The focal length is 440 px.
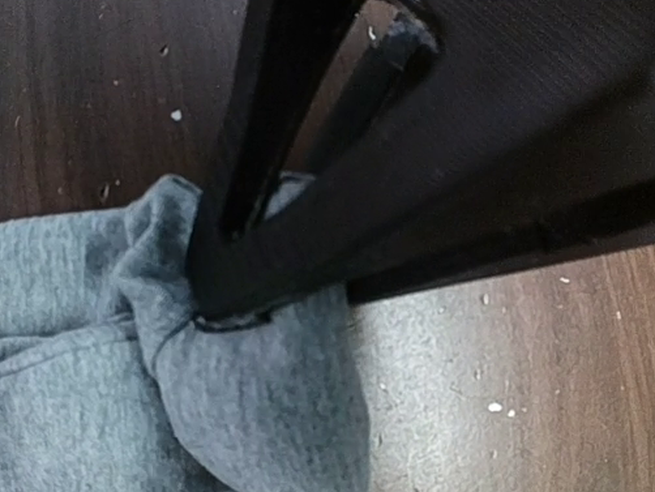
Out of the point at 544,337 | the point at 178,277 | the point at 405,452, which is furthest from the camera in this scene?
the point at 544,337

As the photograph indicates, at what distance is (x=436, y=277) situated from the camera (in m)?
0.068

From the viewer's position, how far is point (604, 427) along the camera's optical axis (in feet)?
0.433

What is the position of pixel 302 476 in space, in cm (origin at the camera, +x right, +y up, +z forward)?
(-0.4, -3.8, 6.5)

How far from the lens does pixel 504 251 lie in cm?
6.2

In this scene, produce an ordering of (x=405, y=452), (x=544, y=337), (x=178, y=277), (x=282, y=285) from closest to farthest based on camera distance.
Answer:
(x=282, y=285) < (x=178, y=277) < (x=405, y=452) < (x=544, y=337)

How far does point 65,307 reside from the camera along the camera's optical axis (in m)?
0.081

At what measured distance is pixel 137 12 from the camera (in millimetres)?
112

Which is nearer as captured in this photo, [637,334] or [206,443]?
[206,443]

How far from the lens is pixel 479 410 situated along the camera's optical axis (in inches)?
4.62

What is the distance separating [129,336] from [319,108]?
0.080 meters

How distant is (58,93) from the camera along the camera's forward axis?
0.331 feet

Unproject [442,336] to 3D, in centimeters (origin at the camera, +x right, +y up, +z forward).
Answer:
(3.2, -2.5, 11.9)

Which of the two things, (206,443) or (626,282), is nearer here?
(206,443)

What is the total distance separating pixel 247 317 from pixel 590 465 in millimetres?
141

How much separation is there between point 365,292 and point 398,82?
0.041 metres

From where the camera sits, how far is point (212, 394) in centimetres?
6.7

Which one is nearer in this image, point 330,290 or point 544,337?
point 330,290

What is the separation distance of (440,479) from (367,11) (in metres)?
0.149

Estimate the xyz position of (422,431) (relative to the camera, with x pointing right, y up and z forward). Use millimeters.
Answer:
(26, -50, 111)

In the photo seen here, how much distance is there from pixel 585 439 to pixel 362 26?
0.162 m

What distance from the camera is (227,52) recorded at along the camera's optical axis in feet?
0.386

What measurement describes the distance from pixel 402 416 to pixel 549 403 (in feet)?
0.183
